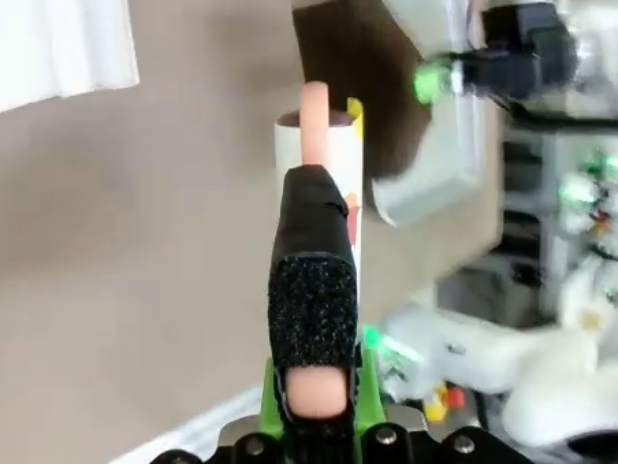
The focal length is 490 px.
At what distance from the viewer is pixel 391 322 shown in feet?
3.17

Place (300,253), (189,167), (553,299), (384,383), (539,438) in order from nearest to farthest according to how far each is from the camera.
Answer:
1. (300,253)
2. (189,167)
3. (539,438)
4. (384,383)
5. (553,299)

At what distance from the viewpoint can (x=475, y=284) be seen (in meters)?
2.78

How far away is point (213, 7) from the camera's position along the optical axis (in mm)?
459

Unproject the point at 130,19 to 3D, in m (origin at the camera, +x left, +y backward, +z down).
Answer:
(0.160, -0.401, -0.194)

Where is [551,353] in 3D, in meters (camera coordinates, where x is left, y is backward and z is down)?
(-0.448, -0.815, 0.218)

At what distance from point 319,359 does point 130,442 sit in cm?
44.1

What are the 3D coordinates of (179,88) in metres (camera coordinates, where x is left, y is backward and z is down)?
(0.122, -0.448, -0.138)

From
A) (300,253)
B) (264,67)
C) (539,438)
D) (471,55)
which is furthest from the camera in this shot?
(539,438)

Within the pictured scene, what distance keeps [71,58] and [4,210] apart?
14.5 centimetres

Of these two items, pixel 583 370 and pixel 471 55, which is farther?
pixel 583 370

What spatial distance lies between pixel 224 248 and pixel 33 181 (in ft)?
0.70

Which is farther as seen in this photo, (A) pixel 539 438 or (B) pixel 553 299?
(B) pixel 553 299

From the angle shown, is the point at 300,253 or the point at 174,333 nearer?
the point at 300,253

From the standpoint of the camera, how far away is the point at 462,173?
841 mm

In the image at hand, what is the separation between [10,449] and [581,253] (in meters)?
2.41

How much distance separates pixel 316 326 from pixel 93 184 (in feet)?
1.18

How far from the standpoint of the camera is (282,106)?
53.9cm

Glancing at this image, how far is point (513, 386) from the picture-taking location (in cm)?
80.0

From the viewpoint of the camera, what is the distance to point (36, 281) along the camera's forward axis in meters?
0.37

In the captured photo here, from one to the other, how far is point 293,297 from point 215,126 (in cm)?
40.8

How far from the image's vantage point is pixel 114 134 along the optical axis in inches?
16.09

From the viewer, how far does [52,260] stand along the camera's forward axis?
1.259 feet
